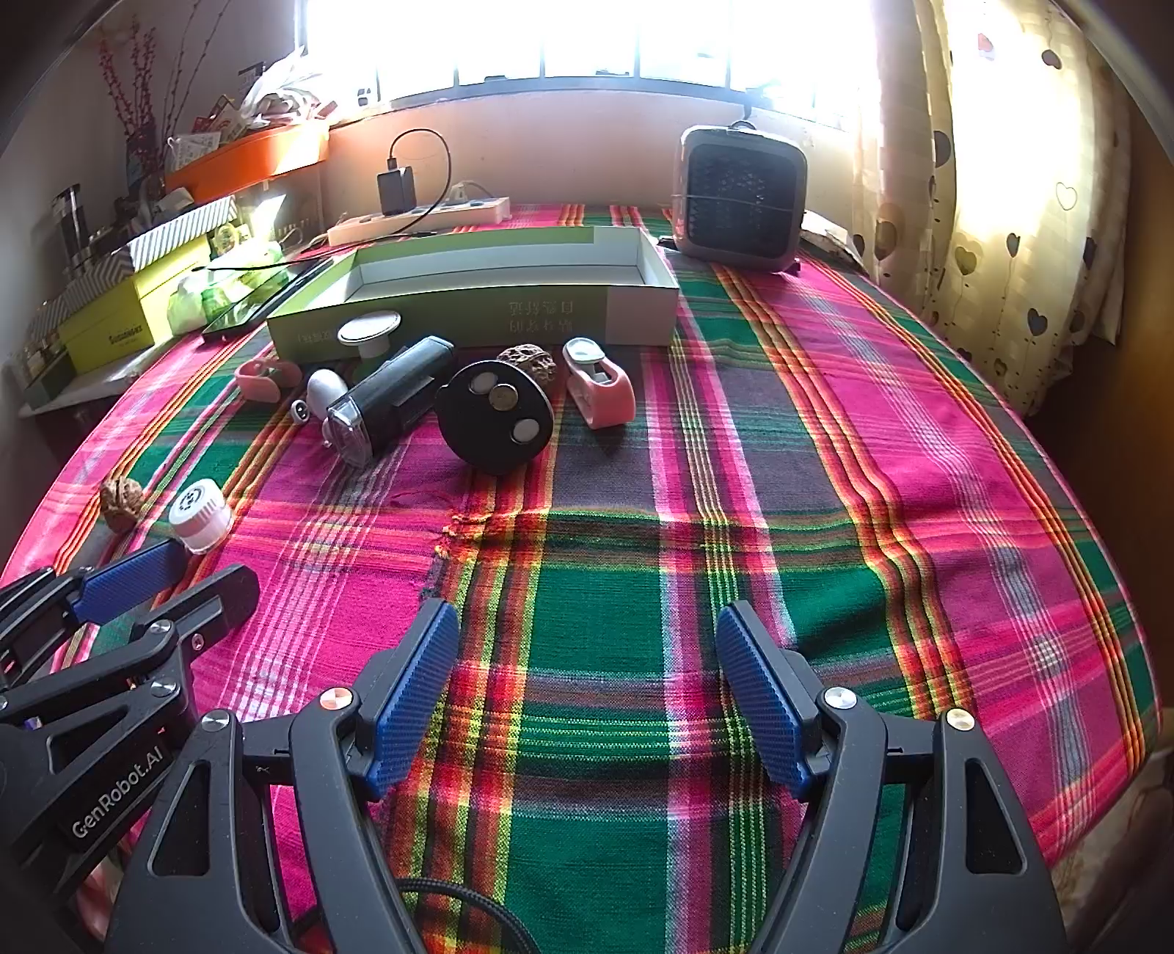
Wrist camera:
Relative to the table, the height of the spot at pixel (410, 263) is 0.017 m.
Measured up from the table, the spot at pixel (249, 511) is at 0.000 m.
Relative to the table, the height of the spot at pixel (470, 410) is 0.018 m.
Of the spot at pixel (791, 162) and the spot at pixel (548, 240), the spot at pixel (791, 162) is higher.
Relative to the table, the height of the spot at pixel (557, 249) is 0.018 m.
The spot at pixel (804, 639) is 0.000 m above the table.
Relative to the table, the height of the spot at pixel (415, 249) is 0.028 m.
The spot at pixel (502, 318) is 0.019 m above the table.
